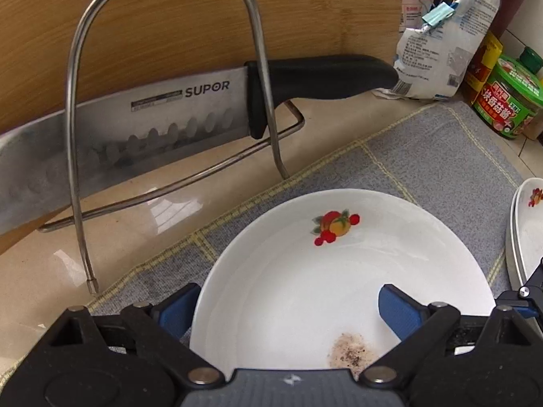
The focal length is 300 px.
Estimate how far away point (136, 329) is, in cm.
7.5
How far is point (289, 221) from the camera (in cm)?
16.7
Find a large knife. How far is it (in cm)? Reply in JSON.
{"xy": [134, 127], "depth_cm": 11.1}
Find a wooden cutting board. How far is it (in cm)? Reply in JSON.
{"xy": [134, 14], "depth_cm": 8.5}
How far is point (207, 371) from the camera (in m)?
0.062
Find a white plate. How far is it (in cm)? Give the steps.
Position in the image: (335, 280)
Endpoints: (293, 199), (346, 334)
Span in the image = √((346 − 293)² + (334 − 199)²) = 145 px
Real span ≈ 8.4 cm
Depth = focal length × real span ÷ span in the image = 300 × 8.4 ÷ 145 = 17.4 cm
